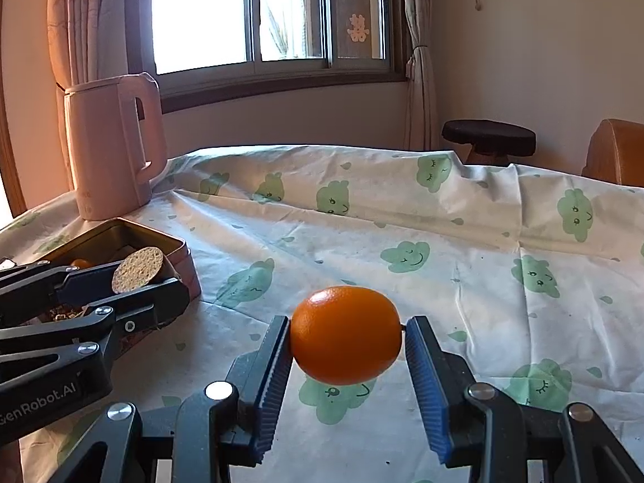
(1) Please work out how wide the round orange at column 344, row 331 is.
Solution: approximately 3.6 centimetres
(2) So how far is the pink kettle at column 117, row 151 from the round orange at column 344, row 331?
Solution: approximately 49.1 centimetres
